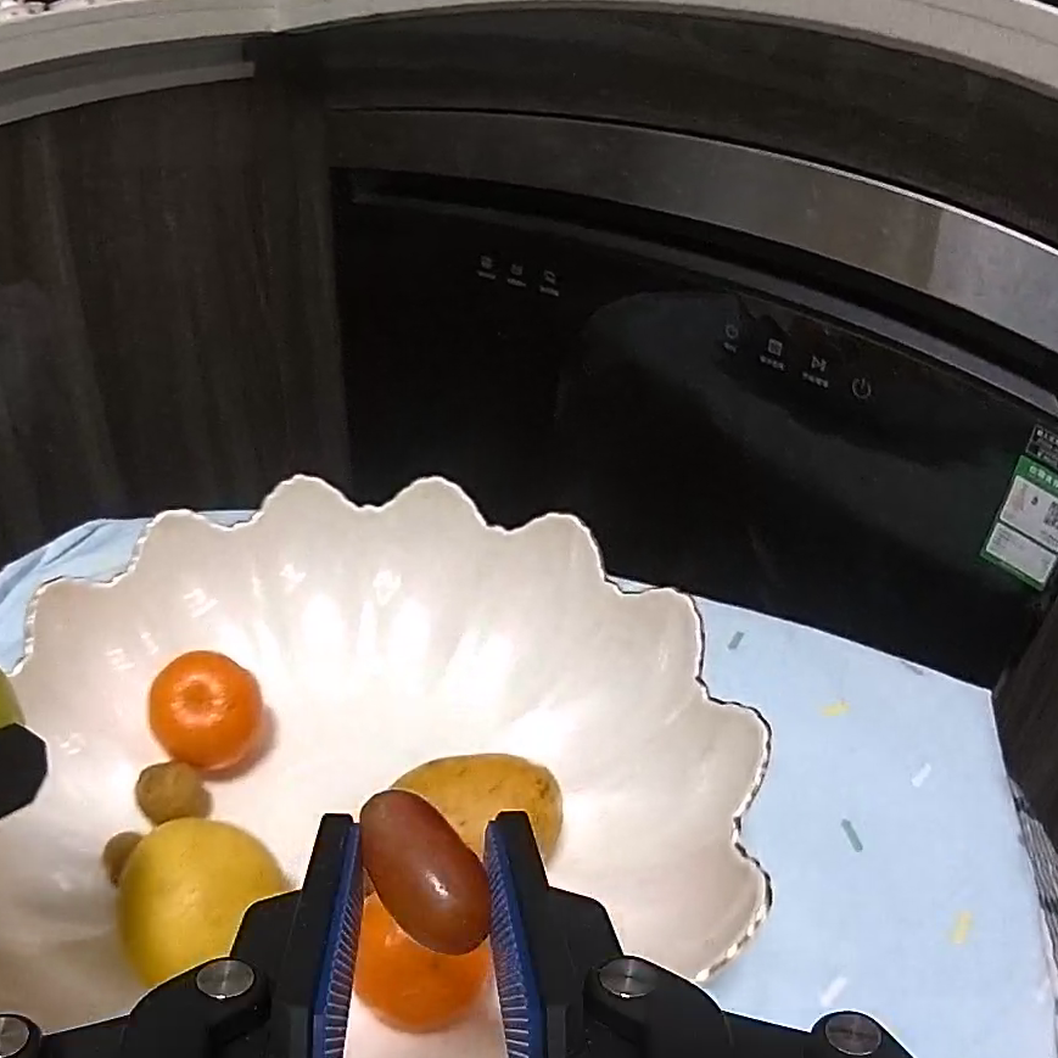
Q: Two claims: the yellow lemon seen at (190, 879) is to the left of the small dark red oblong fruit seen at (426, 874), or the yellow lemon is to the right of the small dark red oblong fruit seen at (426, 874), from the camera's view. Which direction appears in the false claim: right or left?
A: Right
Q: Which half of the photo would a careless crop have to discard to lose the yellow lemon, right or left?
A: Left
Q: Judging sizes from this photo as if everything were the same distance away, would you overestimate or underestimate the size of the yellow lemon relative to the small dark red oblong fruit seen at (426, 874)?
A: Underestimate
Q: Suppose a person claims the yellow lemon is closer to the lens than the small dark red oblong fruit seen at (426, 874). Is that person wrong or right?
A: Wrong
